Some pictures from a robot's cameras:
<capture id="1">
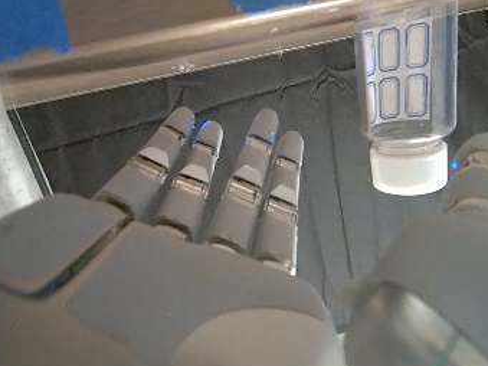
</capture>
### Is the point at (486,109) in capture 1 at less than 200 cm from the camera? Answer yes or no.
Yes.

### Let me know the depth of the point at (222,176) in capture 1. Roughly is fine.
About 89 cm.

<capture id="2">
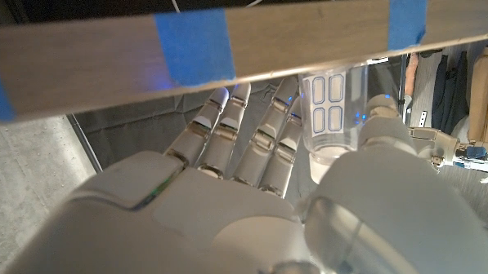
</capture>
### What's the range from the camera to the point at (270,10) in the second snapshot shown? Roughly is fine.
About 7 cm.

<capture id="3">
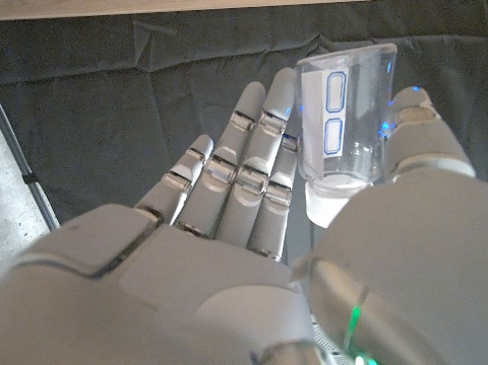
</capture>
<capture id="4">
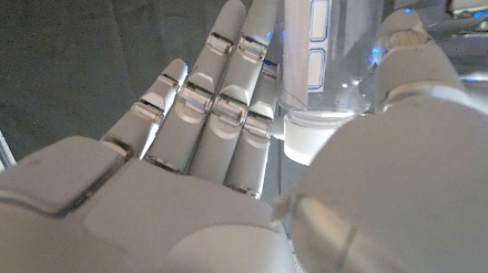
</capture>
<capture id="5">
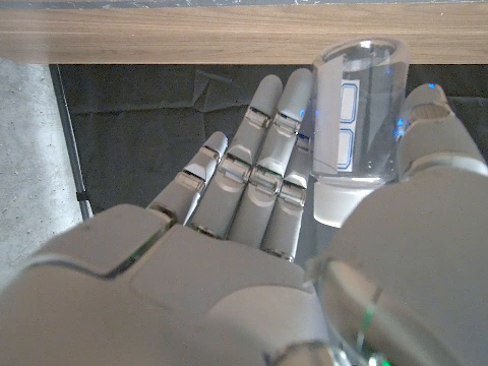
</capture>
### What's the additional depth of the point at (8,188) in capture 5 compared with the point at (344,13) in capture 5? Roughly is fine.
About 24 cm.

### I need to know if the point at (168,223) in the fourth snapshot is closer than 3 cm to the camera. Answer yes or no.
No.

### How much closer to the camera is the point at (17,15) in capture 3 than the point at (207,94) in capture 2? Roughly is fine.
34 cm.

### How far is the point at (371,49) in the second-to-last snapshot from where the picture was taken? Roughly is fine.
About 11 cm.

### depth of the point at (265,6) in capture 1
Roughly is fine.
About 9 cm.

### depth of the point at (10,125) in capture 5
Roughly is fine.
About 57 cm.

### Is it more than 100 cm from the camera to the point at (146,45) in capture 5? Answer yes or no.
No.

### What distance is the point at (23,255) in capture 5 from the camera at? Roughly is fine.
About 59 cm.

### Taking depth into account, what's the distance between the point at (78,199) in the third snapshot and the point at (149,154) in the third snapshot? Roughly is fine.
About 25 cm.

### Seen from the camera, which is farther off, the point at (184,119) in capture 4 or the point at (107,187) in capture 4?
The point at (184,119) in capture 4.

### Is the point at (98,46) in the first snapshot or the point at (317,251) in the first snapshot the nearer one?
The point at (98,46) in the first snapshot.

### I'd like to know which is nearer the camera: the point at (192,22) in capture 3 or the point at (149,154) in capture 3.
The point at (192,22) in capture 3.

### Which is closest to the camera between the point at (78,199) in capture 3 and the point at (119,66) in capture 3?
The point at (119,66) in capture 3.

